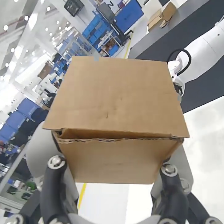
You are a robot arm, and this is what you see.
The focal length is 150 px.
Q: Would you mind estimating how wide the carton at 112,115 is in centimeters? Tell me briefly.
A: I'd estimate 8.0 centimetres.
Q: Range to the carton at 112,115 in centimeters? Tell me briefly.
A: Close to 8.5 centimetres.
